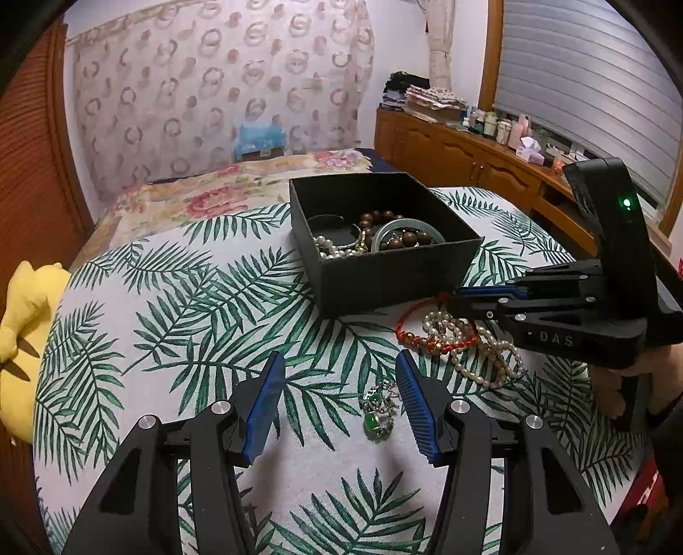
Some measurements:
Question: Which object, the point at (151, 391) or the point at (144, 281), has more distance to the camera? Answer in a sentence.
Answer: The point at (144, 281) is further away.

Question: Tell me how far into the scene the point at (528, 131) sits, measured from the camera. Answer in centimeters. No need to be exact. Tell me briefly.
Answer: About 100 centimetres.

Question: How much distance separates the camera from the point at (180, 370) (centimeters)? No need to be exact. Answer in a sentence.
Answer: It's about 15 centimetres away.

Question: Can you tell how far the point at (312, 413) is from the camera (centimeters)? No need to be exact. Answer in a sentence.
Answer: The point at (312, 413) sits about 14 centimetres away.

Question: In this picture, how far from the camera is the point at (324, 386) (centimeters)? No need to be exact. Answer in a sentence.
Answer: It's 16 centimetres away.

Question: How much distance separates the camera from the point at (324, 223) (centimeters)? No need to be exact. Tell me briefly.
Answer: About 26 centimetres from the camera.

